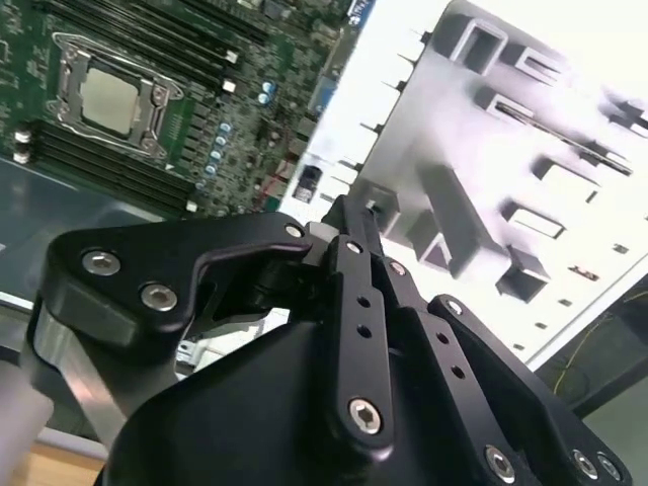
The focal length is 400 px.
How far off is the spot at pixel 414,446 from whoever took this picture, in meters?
0.072
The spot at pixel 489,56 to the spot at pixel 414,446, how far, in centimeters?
27.9
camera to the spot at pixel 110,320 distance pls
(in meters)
0.069
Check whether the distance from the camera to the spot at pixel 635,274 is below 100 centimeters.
Yes
